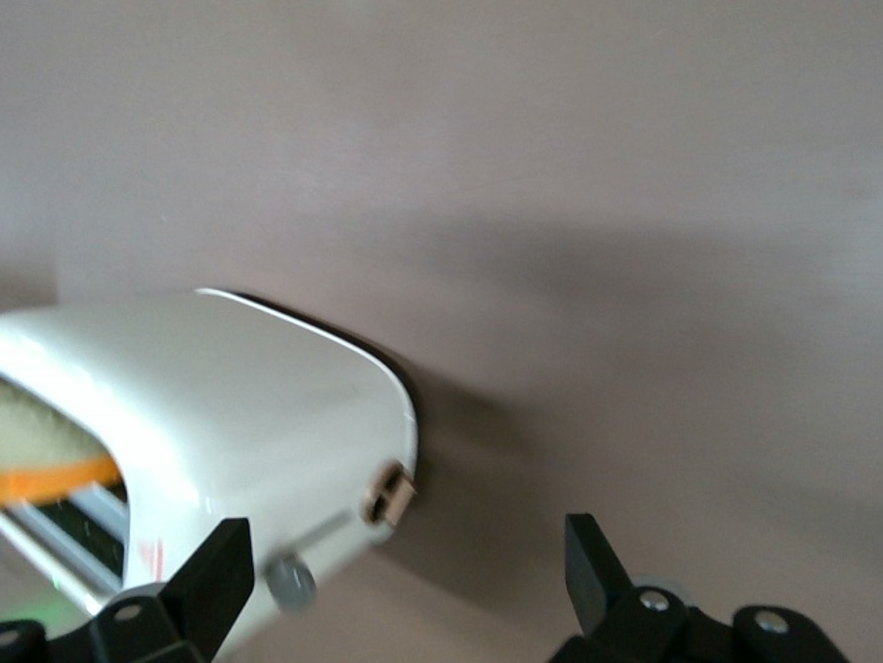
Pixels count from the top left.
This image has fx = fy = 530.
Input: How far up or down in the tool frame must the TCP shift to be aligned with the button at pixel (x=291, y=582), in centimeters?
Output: Down: 6.3 centimeters
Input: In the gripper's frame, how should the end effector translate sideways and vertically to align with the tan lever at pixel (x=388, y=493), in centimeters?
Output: Left: 2.6 centimeters; down: 6.1 centimeters
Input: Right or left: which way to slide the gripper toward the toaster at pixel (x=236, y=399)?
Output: Left
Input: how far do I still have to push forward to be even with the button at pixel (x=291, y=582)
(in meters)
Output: Approx. 0.065 meters
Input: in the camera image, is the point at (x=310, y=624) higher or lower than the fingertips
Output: Lower
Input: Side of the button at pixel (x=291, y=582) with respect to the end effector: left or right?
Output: Left
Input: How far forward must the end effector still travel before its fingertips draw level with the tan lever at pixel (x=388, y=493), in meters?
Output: Approx. 0.150 meters
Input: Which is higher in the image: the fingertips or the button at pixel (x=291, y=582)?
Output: The fingertips
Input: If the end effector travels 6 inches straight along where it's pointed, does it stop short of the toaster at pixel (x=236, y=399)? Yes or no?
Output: No
